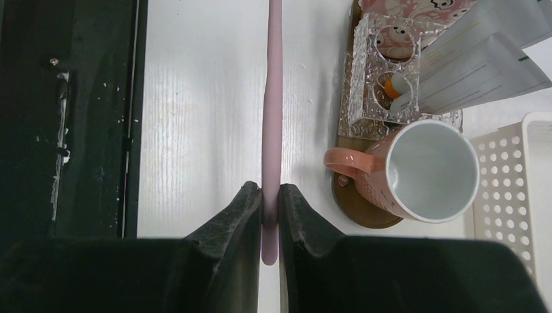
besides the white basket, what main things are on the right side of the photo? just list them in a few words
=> pink mug, clear holder, translucent cups
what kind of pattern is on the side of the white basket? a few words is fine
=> rows of small holes
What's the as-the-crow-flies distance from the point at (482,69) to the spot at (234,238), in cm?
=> 21.8
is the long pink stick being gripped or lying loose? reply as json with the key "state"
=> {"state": "gripped"}
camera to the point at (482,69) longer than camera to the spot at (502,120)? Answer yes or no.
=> no
